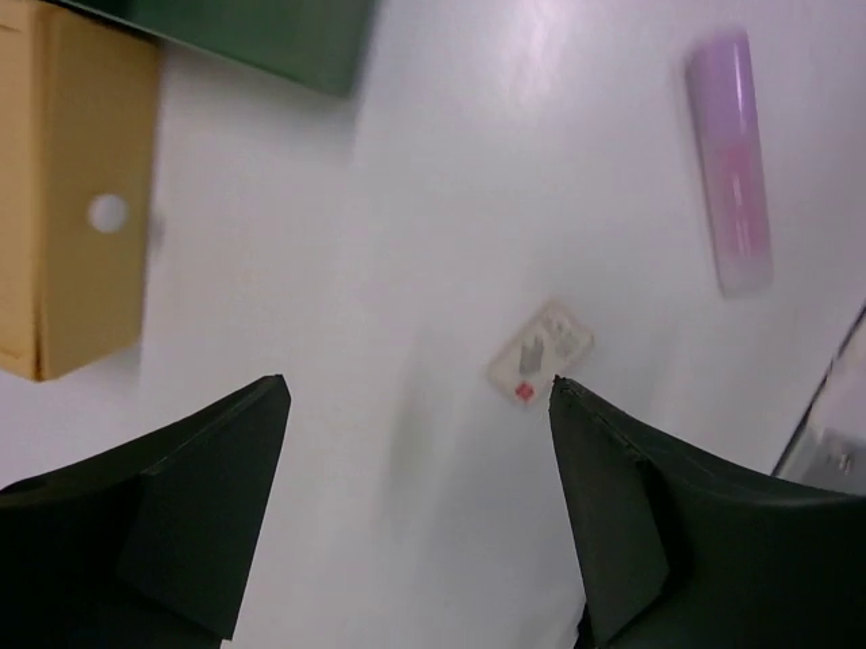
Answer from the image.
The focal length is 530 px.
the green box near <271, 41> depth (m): 0.280
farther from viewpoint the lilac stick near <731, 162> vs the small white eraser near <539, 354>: small white eraser
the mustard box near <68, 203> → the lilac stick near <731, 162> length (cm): 32.4
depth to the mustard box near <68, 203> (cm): 26.6
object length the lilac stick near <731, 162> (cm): 12.2
